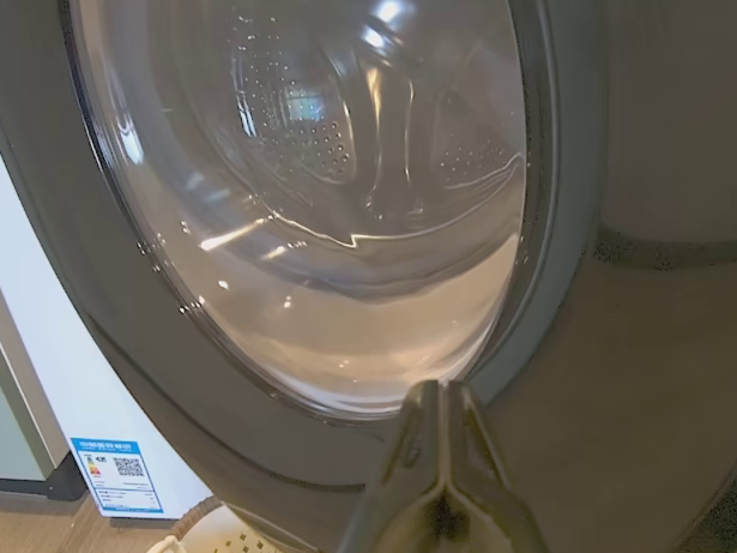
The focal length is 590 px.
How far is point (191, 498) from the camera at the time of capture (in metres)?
0.631

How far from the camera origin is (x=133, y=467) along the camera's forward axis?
2.003 feet

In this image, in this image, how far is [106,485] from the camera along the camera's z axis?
63.3 cm

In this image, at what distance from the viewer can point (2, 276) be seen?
1.645 feet

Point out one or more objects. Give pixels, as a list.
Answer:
- door (694, 196)

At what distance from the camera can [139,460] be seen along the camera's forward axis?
0.603m

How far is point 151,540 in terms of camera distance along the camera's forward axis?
664 mm

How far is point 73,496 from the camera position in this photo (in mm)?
702

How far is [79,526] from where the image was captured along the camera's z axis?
27.24 inches
